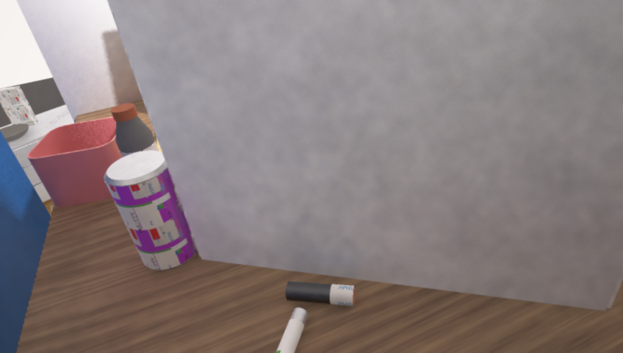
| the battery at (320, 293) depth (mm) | 375 |
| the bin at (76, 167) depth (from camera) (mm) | 559 |
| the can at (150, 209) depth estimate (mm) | 402 |
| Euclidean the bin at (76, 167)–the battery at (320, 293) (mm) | 404 |
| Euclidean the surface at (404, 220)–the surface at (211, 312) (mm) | 207 |
